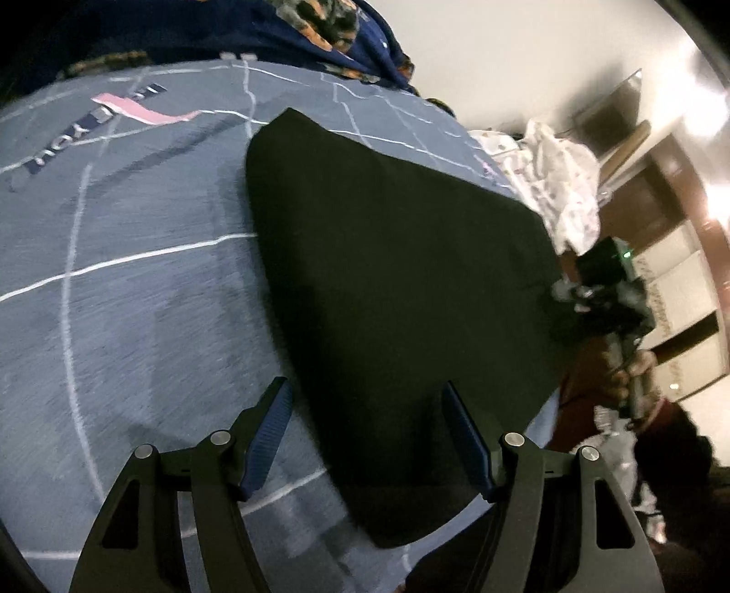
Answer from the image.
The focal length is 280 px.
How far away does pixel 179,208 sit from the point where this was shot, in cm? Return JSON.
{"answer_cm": 12.4}

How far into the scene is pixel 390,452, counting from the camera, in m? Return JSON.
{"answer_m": 0.111}

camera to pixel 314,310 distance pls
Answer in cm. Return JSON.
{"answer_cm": 12.6}

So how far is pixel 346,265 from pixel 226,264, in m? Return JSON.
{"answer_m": 0.062}

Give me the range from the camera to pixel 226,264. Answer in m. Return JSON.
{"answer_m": 0.129}

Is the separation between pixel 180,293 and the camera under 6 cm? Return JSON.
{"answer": false}

